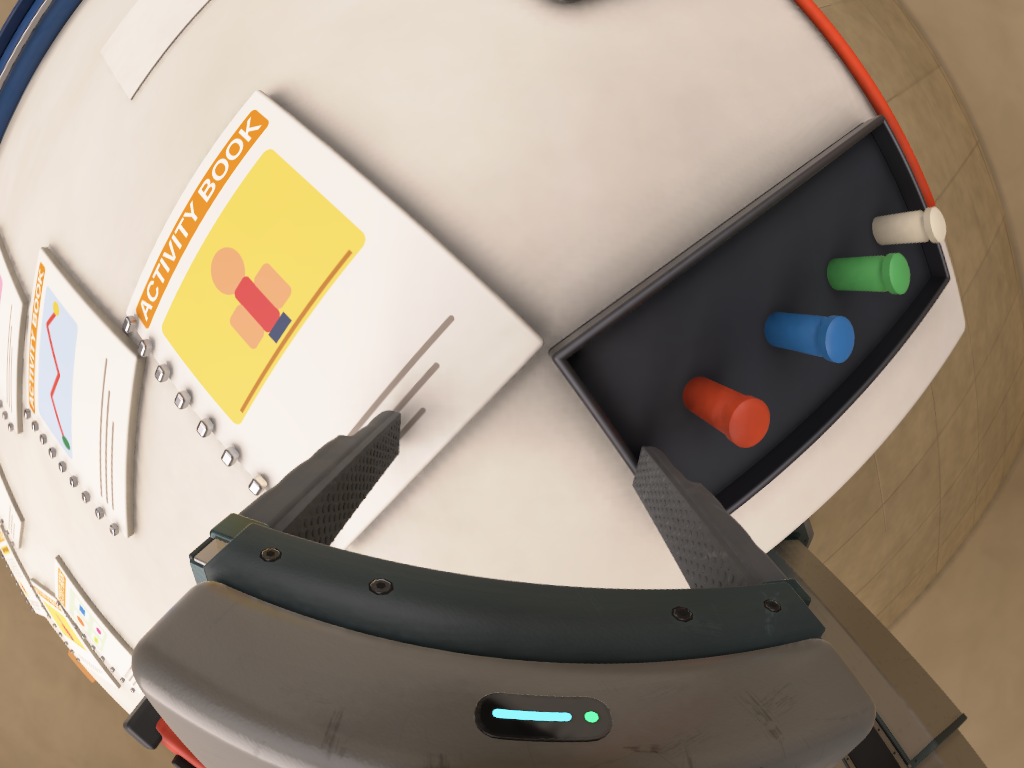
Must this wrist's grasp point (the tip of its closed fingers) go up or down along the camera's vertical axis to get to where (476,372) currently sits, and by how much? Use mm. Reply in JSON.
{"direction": "up", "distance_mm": 42}

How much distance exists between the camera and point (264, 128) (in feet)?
0.585

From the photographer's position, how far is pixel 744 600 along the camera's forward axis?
67 mm

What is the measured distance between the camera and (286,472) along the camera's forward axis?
8.80 inches

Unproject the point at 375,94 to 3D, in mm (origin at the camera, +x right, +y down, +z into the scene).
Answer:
(-85, -180, 190)

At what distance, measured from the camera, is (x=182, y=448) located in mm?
241

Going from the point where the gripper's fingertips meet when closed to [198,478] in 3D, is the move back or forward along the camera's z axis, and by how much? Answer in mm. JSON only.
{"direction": "forward", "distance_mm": 40}

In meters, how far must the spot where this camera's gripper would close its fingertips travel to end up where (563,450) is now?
0.039

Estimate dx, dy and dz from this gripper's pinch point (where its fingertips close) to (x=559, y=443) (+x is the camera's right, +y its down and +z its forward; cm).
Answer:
(2.4, 0.0, 2.8)

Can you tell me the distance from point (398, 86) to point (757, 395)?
0.978 ft

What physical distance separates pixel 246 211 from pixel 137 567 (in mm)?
431

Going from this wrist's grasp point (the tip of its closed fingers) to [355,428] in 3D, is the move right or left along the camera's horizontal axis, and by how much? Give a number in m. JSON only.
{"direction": "left", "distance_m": 0.095}

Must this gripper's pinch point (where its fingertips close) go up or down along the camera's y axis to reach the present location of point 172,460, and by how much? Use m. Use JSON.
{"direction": "down", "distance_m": 0.029}

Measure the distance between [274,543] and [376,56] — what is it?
274 millimetres

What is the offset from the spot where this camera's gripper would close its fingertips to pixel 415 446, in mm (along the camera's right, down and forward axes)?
(-59, 0, 13)

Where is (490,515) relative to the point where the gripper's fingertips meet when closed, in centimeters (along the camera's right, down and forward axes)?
(-1.8, 4.9, 3.9)

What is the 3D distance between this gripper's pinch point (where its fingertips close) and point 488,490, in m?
0.050

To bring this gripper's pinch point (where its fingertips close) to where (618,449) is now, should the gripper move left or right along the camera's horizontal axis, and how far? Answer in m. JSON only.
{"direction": "right", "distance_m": 0.053}

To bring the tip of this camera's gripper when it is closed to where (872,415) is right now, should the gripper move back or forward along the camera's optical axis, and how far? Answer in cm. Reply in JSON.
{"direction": "forward", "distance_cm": 2.2}

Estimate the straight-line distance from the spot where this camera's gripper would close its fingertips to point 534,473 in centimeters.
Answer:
3.8
